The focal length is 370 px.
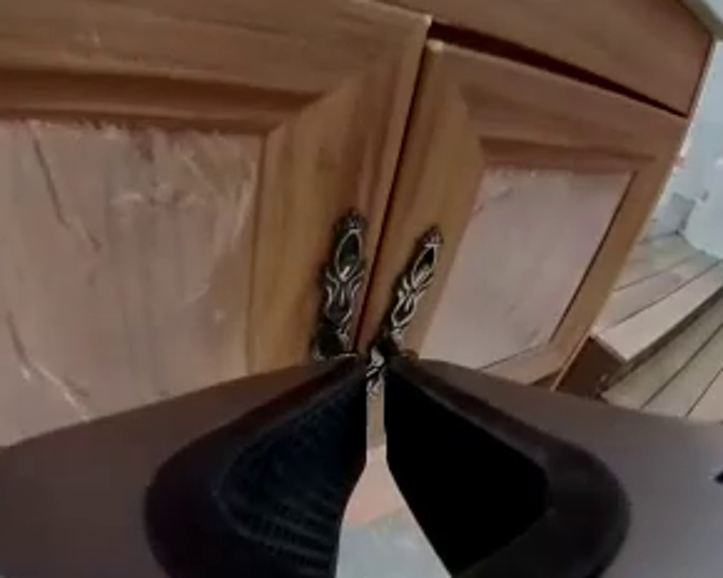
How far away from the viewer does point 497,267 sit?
230mm

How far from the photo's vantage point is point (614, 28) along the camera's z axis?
0.484 ft

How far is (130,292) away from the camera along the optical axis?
0.14 metres

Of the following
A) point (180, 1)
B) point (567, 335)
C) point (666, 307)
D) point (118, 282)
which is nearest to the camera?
point (180, 1)

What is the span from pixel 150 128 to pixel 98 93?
1.9 cm

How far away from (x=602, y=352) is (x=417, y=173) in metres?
0.84

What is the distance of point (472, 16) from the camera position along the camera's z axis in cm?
11.5

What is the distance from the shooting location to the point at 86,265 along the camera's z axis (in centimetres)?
12.4

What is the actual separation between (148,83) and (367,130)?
77 mm

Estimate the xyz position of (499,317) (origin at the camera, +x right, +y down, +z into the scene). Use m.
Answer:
(0.100, 0.024, 0.274)

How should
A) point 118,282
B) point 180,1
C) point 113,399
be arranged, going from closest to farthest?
point 180,1
point 118,282
point 113,399

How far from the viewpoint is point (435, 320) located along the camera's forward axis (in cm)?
23.2

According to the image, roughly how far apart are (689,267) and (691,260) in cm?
11.9

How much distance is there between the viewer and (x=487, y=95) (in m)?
0.14

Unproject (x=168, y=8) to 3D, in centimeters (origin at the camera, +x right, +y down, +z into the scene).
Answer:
(-5.7, -7.5, 7.9)

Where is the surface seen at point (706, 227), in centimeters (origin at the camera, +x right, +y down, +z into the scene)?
(155.7, -16.4, 133.9)

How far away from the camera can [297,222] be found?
0.473 ft

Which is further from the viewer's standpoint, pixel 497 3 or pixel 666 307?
pixel 666 307

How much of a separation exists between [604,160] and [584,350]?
73.4cm

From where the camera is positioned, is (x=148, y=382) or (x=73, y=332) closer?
(x=73, y=332)

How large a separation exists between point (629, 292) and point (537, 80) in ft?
3.54

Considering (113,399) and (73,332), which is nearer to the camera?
(73,332)

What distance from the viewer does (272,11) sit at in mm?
90
